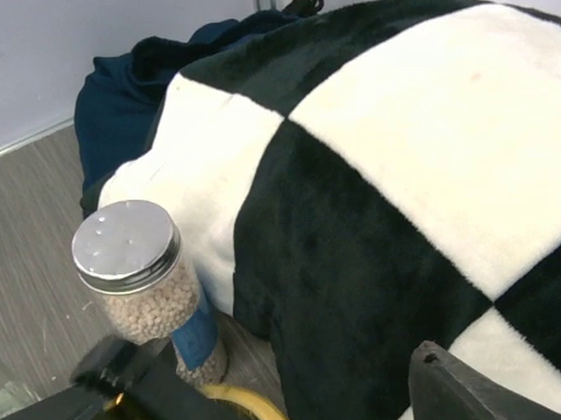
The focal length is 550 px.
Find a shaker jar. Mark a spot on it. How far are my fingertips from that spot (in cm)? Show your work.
Where the fingertips would meet: at (287, 352), depth: about 14.9 cm
Shaker jar: at (132, 261), depth: about 28.4 cm
Ahead = object depth - fingertip depth = 28.4 - 14.9 = 13.5 cm
Right of the fingertips: about -8.3 cm
Down from the fingertips: about -3.1 cm
Total distance = sqrt(ahead^2 + right^2 + down^2) = sqrt(13.5^2 + (-8.3)^2 + (-3.1)^2) = 16.1 cm
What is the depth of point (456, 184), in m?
0.229
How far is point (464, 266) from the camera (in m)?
0.215
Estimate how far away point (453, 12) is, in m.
0.304
